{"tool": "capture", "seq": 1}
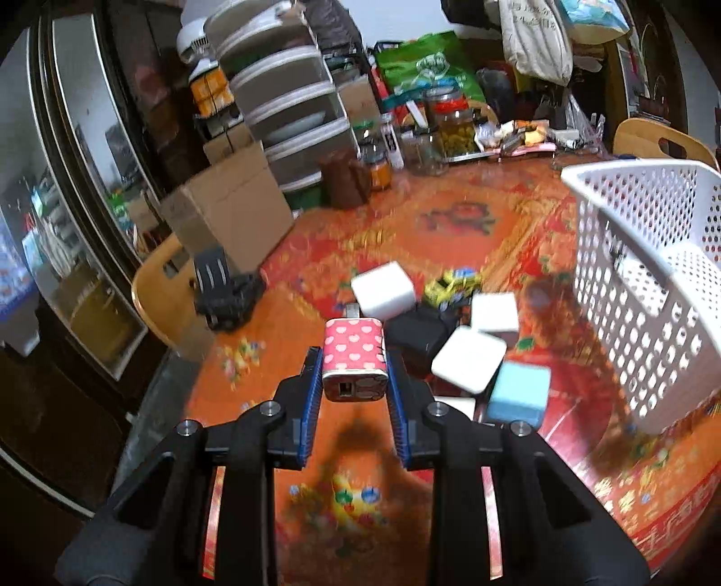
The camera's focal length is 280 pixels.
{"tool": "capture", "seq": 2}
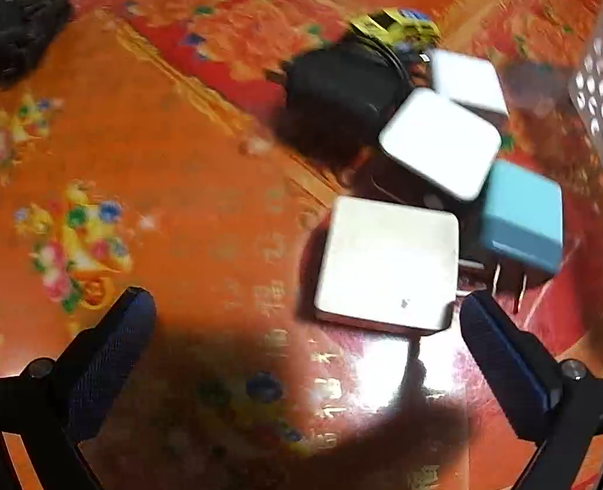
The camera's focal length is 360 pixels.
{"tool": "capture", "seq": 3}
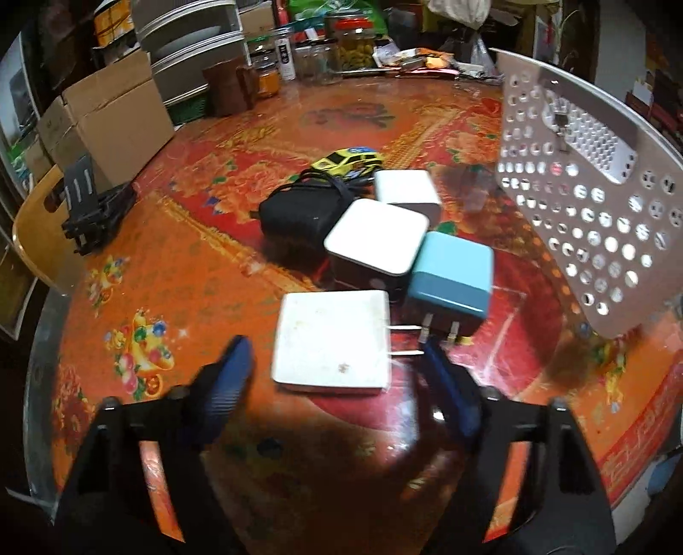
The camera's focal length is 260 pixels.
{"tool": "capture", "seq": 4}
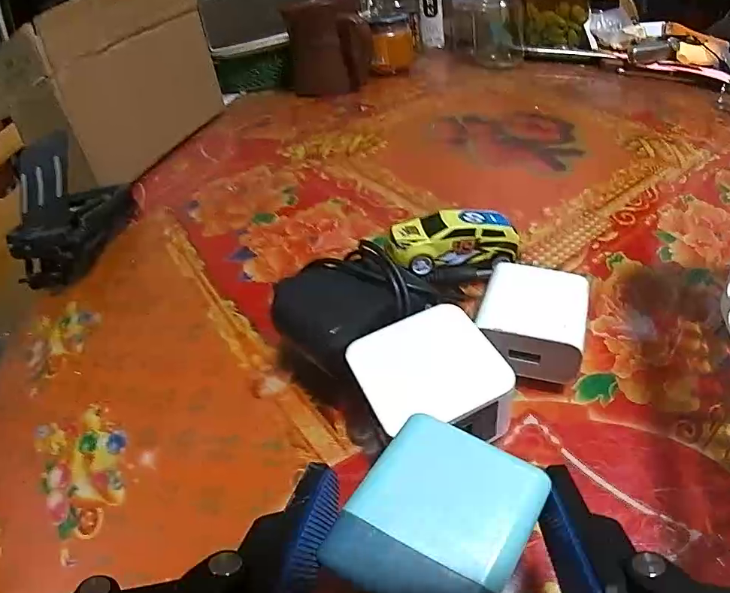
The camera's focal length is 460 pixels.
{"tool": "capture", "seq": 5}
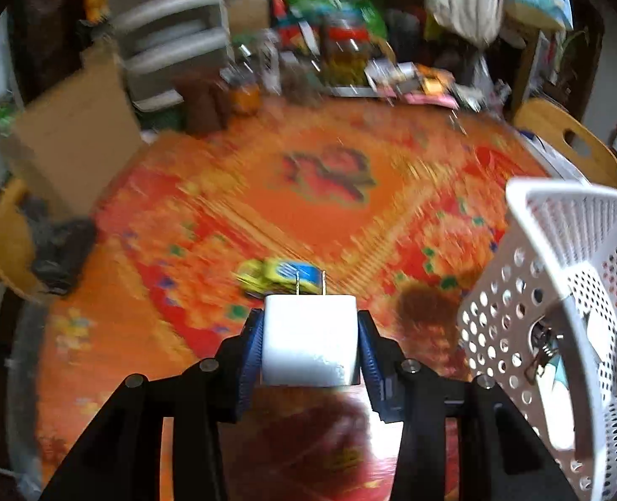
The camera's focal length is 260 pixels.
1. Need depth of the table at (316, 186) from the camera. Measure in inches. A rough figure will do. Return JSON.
{"value_in": 12}
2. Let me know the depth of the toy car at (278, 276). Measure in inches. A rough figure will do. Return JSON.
{"value_in": 8}
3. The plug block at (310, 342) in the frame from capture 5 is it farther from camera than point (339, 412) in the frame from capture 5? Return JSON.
{"value": false}
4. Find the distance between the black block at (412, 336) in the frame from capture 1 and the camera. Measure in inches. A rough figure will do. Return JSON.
{"value_in": 9}
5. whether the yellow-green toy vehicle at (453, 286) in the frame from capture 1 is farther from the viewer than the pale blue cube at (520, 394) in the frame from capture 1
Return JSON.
{"value": true}
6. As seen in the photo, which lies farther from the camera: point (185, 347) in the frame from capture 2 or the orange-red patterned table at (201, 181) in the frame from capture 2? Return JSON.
{"value": "orange-red patterned table at (201, 181) in the frame from capture 2"}
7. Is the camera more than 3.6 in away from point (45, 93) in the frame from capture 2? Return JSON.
{"value": true}
